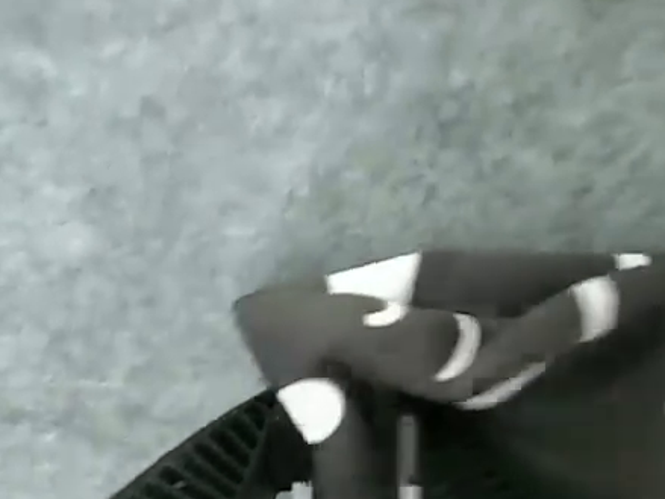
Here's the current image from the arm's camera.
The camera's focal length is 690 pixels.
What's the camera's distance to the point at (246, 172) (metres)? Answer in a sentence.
The distance between the camera and the point at (246, 172) comes out to 0.098 metres.
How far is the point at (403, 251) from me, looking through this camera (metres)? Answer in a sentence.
The point at (403, 251) is at a depth of 0.101 metres.
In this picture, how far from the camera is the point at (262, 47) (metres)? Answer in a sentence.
Seen from the camera, the point at (262, 47) lies at a depth of 0.092 metres.
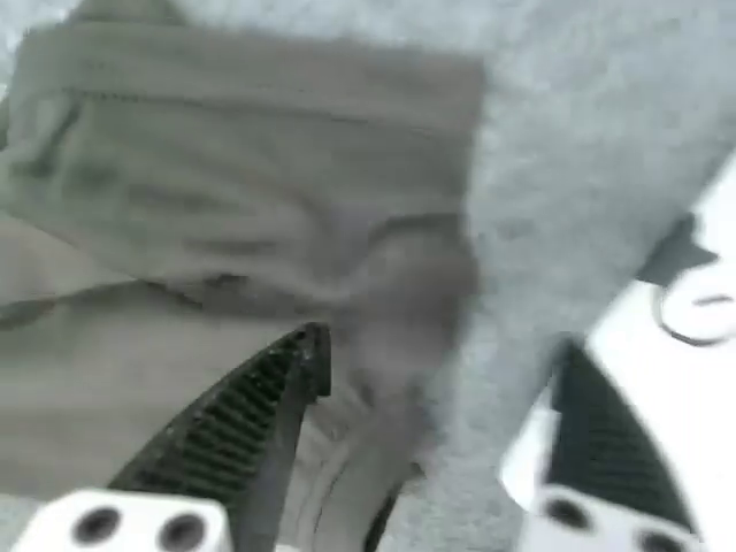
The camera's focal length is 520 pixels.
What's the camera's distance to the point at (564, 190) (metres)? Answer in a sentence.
The distance between the camera and the point at (564, 190) comes out to 0.145 metres.
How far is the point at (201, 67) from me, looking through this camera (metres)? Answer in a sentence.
The point at (201, 67) is at a depth of 0.131 metres.
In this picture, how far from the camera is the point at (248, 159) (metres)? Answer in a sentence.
Seen from the camera, the point at (248, 159) lies at a depth of 0.139 metres.
